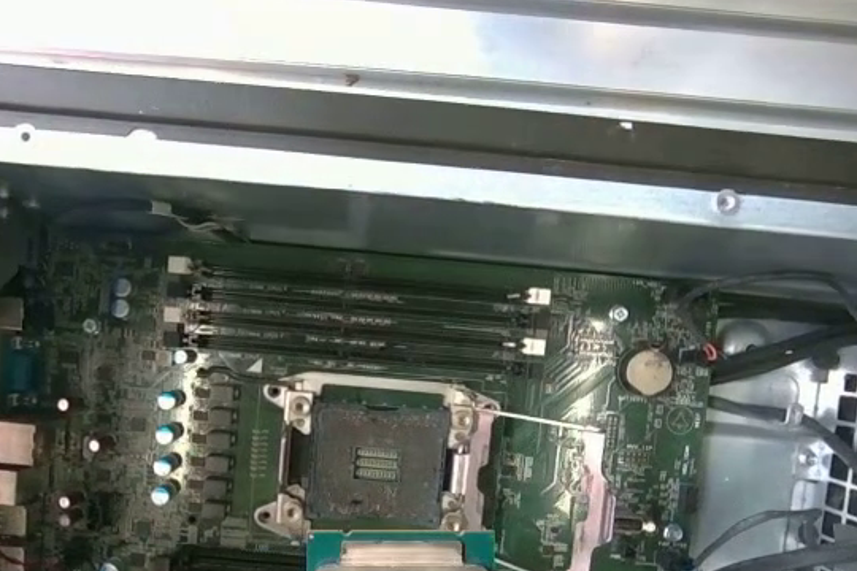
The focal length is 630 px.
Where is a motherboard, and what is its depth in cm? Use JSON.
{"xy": [235, 398], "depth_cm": 27.6}
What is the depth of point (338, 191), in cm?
12.6
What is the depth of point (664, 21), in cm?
29.2
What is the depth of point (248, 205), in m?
0.222
